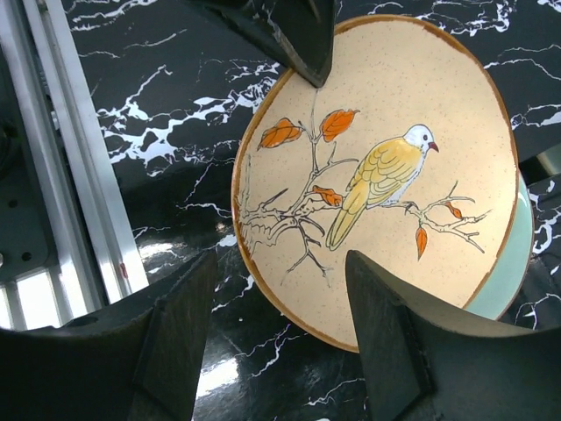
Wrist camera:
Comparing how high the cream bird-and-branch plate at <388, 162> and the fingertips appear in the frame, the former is higher.
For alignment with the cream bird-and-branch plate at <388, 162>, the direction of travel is right.
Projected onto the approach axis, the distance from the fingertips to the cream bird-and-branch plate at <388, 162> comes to 8 cm.
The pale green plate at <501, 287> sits 18 cm from the gripper's fingertips.
